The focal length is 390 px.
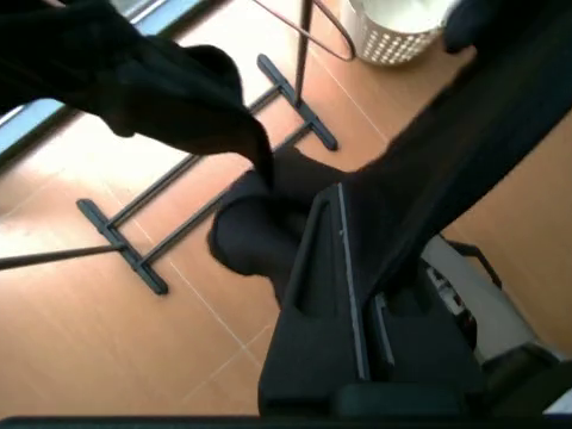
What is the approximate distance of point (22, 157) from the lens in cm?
128.3

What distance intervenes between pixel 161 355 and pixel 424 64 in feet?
4.31

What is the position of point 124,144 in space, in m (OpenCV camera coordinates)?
(-0.511, -0.223, 1.288)

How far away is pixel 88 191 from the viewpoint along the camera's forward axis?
50.18 inches

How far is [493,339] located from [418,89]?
84.0cm

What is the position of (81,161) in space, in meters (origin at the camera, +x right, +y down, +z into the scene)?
(-0.638, -0.167, 1.278)

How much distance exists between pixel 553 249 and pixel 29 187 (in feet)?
5.76

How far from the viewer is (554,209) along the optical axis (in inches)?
50.92

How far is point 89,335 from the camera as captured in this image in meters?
1.27

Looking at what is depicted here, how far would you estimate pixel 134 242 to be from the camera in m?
1.28

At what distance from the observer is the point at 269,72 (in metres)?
1.27

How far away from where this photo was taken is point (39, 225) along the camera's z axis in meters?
1.27

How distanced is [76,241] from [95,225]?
0.274 feet

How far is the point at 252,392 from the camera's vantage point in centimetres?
126.7

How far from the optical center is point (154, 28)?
1.27 metres

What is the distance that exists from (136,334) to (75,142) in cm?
63.8

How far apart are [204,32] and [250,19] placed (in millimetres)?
161

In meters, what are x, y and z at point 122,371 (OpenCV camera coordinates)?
(-0.514, 0.497, 1.272)
